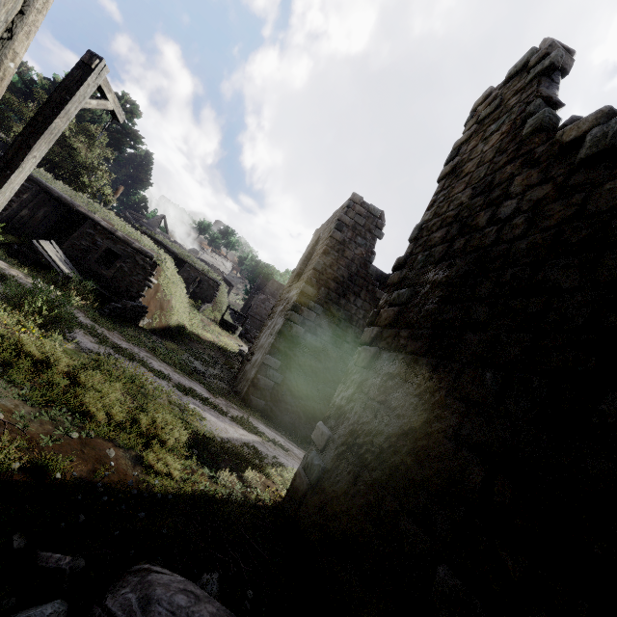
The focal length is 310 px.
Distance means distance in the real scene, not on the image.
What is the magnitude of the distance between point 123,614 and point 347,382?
4.28 meters

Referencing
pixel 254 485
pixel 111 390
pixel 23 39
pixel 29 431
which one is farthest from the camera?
pixel 254 485

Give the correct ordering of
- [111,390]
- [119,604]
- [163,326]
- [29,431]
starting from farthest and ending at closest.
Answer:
[163,326]
[111,390]
[29,431]
[119,604]

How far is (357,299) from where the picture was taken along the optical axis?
14.0m

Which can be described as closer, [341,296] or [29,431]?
[29,431]

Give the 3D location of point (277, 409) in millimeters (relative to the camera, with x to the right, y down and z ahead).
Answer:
(-1296, 4166, 12758)

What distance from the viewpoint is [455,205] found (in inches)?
223

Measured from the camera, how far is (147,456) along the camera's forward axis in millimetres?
4148

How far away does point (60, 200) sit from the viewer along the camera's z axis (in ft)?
45.0

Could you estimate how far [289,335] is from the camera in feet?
42.8

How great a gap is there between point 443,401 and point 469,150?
5561 millimetres

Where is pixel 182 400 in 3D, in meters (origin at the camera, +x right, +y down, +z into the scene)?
(-2.98, 2.18, 7.30)

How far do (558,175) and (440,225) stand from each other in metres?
2.22

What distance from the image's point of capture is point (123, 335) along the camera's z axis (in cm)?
961

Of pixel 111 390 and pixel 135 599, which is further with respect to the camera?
pixel 111 390

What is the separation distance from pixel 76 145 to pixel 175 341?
1514 centimetres

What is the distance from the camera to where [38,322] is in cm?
604

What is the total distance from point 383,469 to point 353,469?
26.5 inches

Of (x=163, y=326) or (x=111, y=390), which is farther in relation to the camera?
(x=163, y=326)

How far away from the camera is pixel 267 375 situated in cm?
1268

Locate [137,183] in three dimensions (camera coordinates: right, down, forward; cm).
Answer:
(-3153, -2300, 5684)

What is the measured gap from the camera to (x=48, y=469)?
314 cm

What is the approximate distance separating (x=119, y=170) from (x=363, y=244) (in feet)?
195
